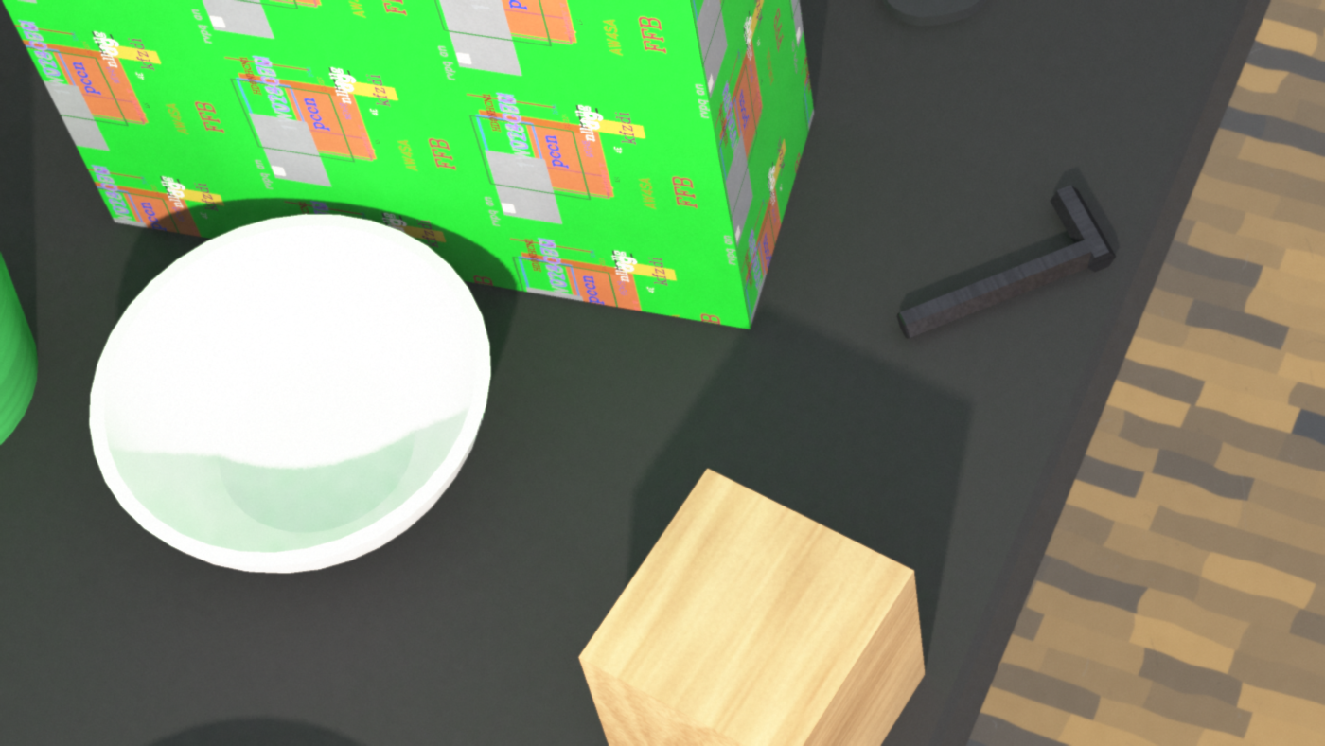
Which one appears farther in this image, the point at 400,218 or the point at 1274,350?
the point at 1274,350

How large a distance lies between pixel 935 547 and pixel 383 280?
0.133 metres

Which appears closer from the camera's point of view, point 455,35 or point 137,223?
point 455,35

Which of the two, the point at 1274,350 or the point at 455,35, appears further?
the point at 1274,350

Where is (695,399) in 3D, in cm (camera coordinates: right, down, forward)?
(0.7, 0.6, 62.8)

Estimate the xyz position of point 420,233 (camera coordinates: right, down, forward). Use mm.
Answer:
(-53, -31, 637)

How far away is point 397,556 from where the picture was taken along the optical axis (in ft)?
2.024

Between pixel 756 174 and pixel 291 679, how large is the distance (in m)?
0.144

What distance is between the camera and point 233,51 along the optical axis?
23.35 inches

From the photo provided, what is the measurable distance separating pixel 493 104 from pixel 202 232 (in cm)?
10.8

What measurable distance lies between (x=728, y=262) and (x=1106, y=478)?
829 millimetres

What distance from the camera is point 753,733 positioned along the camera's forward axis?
0.536m

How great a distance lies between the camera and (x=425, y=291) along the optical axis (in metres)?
0.624

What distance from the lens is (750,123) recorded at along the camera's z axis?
1.974 ft

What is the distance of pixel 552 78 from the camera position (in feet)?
1.871

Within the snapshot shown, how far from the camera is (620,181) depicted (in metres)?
0.596

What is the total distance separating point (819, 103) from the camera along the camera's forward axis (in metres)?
0.664
